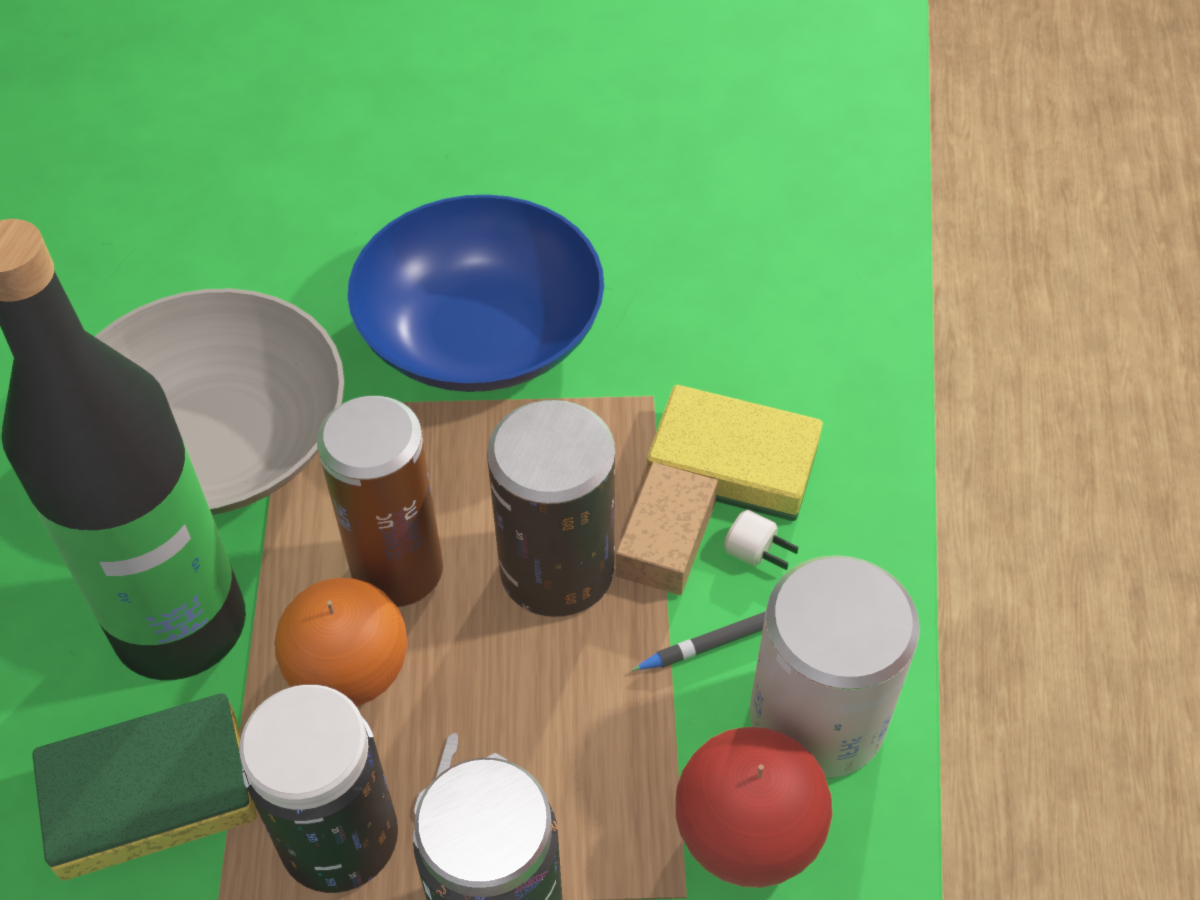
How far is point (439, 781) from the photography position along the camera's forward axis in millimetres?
629

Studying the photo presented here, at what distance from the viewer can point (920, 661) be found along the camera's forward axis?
813 mm

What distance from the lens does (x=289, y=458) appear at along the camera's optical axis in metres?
0.884

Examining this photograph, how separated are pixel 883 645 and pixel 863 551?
16.7 centimetres

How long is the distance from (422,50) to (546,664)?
548mm

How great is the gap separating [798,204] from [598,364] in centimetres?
20.4

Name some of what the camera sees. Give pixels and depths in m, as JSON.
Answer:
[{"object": "charger", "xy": [755, 540], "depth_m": 0.836}, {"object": "bowl", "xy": [237, 384], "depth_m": 0.925}]

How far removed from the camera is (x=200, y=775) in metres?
0.744

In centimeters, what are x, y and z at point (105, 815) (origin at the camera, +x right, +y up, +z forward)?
(-24.8, -18.3, 73.2)

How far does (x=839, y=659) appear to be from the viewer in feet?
2.265

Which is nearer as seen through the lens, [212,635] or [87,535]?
[87,535]

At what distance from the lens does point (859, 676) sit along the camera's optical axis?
685mm

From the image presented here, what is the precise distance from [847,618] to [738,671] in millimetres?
122

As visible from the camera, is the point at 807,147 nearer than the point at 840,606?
No

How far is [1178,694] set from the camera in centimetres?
173.5

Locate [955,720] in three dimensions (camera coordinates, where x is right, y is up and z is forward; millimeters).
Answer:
(418, -318, 1716)

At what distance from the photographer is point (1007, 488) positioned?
6.281 ft

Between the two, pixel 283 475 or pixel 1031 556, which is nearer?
pixel 283 475
